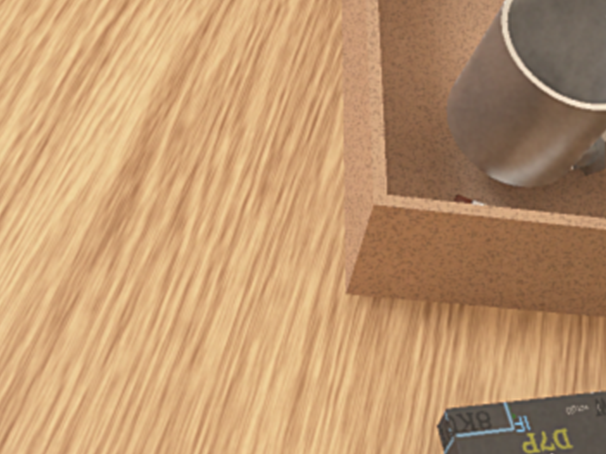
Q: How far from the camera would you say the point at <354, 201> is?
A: 0.50 m.
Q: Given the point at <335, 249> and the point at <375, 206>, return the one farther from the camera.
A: The point at <335, 249>.
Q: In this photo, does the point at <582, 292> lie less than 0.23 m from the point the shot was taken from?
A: No.
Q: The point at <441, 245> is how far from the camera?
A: 0.46 m.
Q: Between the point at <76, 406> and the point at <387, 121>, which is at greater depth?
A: The point at <387, 121>.
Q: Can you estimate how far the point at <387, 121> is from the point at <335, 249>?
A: 0.10 m.
